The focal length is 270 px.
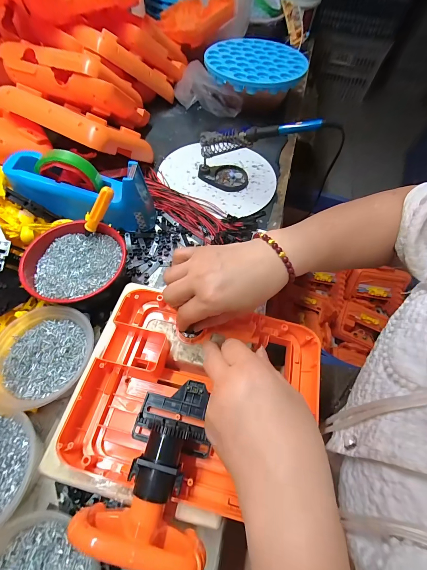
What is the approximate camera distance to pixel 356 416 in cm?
25.6

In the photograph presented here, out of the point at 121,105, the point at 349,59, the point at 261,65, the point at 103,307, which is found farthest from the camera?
the point at 349,59

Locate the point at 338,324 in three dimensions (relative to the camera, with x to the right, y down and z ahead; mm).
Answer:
(507, 158, 1087)

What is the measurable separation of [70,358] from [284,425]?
9.56 inches

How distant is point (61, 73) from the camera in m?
0.444

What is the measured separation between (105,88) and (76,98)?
73 millimetres

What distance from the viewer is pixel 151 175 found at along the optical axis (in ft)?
1.703

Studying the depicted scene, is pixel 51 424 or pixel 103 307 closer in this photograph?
pixel 51 424

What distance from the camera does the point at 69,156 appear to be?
360mm

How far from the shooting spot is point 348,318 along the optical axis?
1.086 meters

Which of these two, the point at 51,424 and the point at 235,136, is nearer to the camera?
the point at 51,424

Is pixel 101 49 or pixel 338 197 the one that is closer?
pixel 101 49

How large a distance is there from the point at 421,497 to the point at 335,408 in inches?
9.40

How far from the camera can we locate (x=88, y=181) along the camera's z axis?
387 millimetres

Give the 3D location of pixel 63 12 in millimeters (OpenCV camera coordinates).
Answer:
(-267, -486, 462)

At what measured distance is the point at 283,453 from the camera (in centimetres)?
16.4

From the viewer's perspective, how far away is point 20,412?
25.8 cm

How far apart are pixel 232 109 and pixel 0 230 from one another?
579 millimetres

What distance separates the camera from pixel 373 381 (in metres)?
0.256

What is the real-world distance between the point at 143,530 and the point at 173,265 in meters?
0.209

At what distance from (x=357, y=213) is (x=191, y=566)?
33.4 centimetres

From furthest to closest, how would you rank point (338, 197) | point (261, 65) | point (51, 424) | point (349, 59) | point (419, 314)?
point (349, 59) → point (338, 197) → point (261, 65) → point (51, 424) → point (419, 314)

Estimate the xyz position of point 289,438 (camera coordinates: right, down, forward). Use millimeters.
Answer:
(48, 96, 169)
